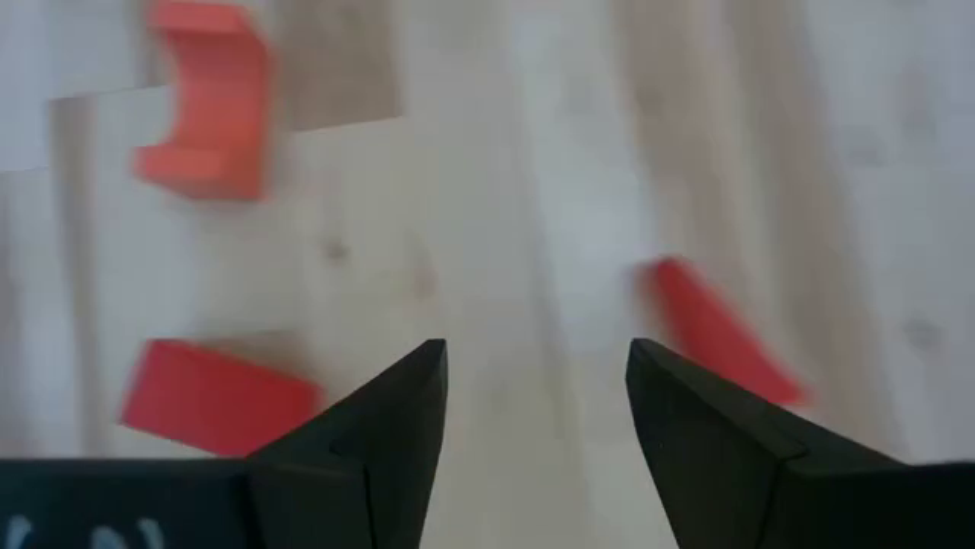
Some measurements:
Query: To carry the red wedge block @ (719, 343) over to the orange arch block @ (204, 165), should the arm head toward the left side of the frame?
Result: yes
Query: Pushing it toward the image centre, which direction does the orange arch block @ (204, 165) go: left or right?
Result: right
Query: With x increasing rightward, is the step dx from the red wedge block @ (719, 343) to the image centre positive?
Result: no
